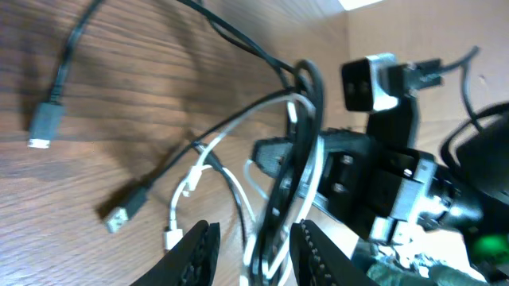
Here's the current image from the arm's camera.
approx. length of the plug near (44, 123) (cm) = 2.5
